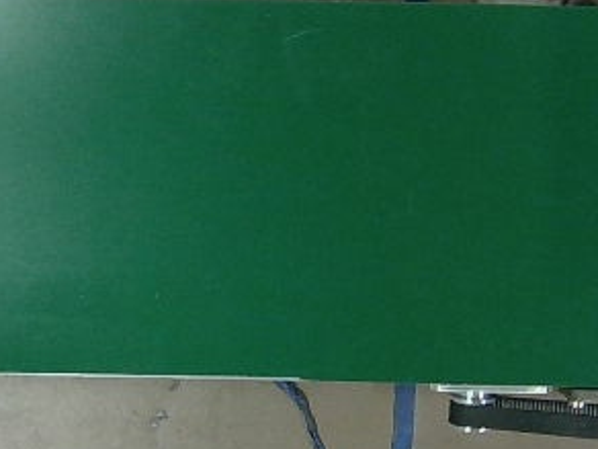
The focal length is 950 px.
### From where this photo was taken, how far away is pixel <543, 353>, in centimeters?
37.6

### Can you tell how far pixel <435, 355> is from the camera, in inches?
14.8

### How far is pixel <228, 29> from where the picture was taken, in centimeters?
36.9

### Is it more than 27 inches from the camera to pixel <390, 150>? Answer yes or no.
No.

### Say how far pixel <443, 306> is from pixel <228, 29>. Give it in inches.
5.4

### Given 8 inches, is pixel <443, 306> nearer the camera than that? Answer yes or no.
No.

